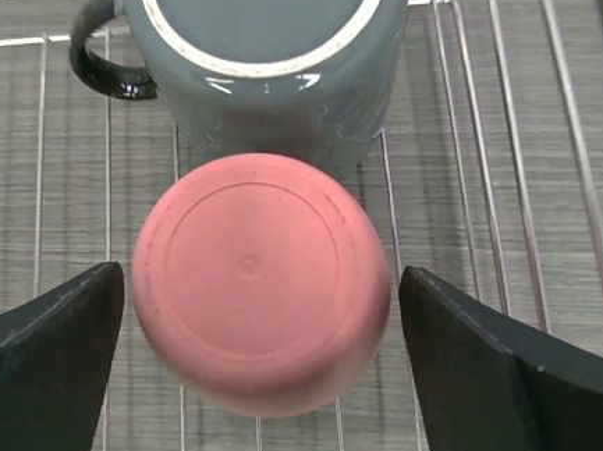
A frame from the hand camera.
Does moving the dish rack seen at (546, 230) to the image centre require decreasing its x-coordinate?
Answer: Yes
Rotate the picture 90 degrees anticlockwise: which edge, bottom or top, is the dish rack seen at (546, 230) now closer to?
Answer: Top
